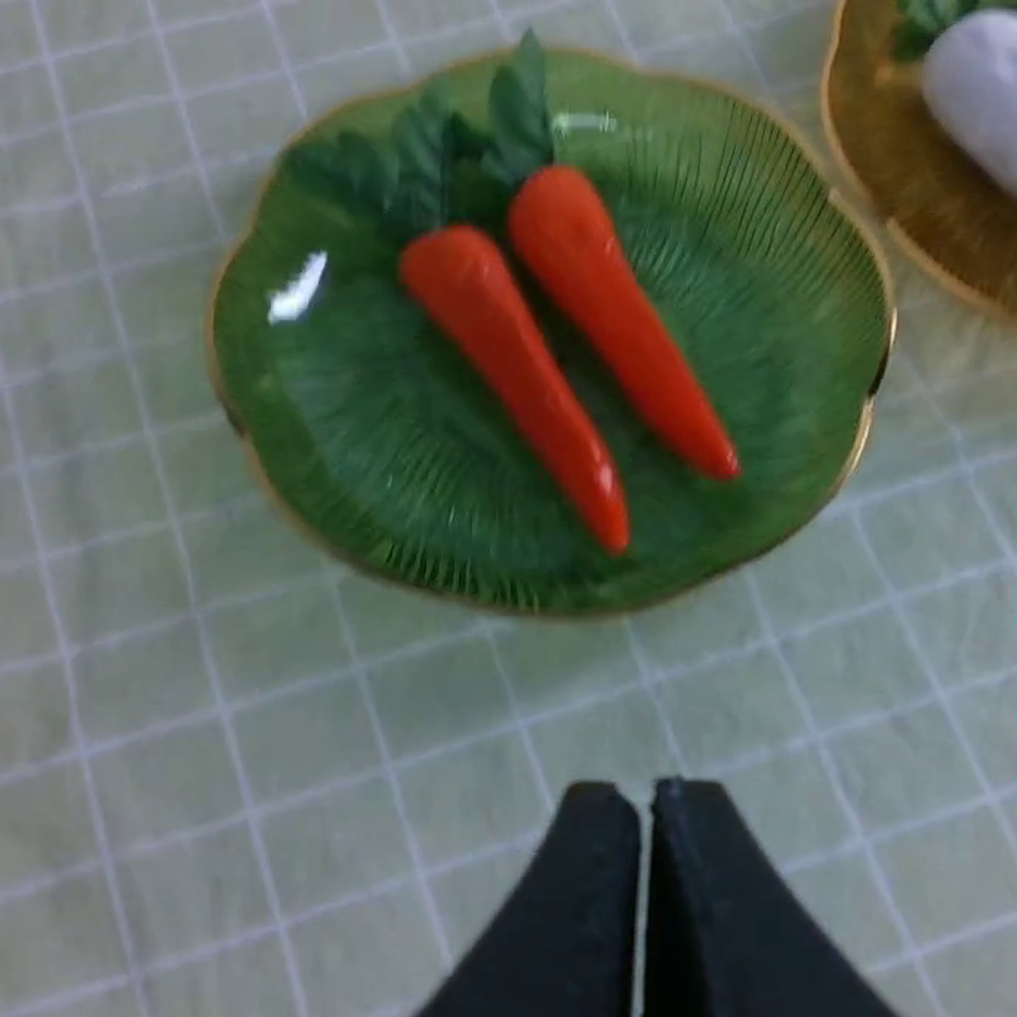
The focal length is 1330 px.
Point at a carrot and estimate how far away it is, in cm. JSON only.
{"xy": [564, 239], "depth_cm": 50.5}
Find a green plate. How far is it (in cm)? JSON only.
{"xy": [394, 464], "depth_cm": 50.6}
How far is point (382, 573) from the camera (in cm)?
45.0
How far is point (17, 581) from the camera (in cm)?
48.6
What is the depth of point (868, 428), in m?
0.512
